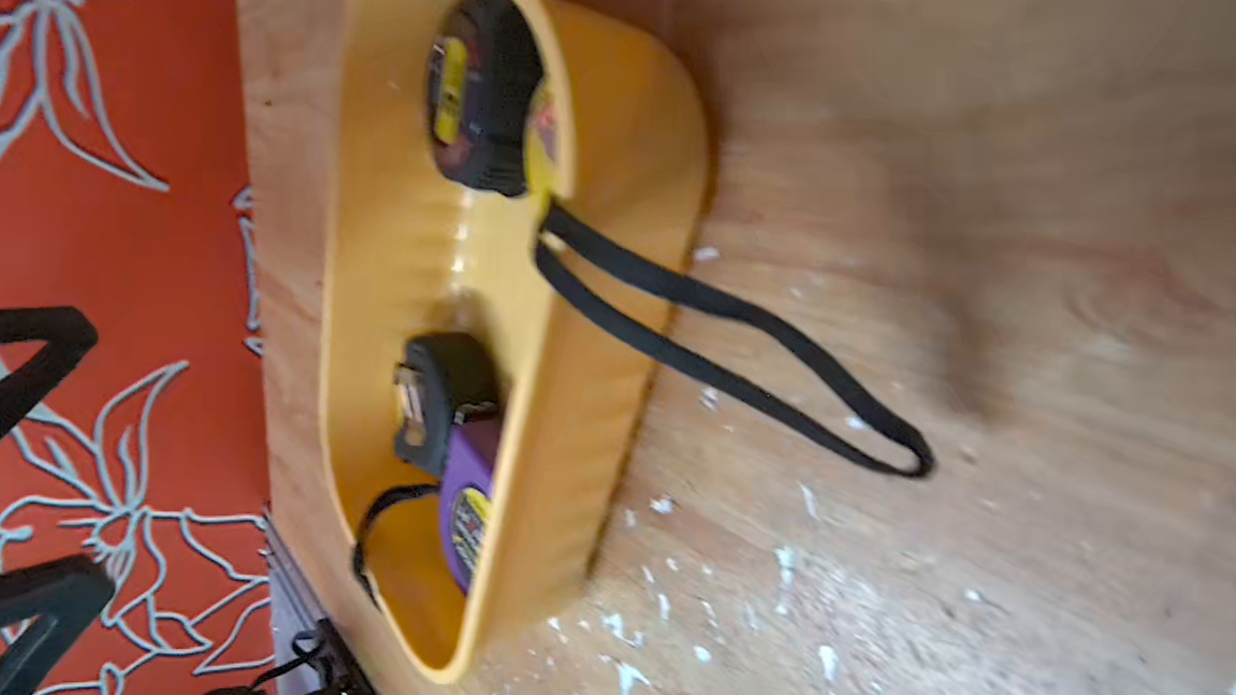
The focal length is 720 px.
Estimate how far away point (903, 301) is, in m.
0.177
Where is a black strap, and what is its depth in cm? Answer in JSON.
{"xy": [642, 273], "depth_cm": 17.8}
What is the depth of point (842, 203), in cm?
18.7
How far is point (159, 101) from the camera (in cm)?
67.0
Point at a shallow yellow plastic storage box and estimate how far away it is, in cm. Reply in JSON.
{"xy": [427, 264], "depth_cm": 35.3}
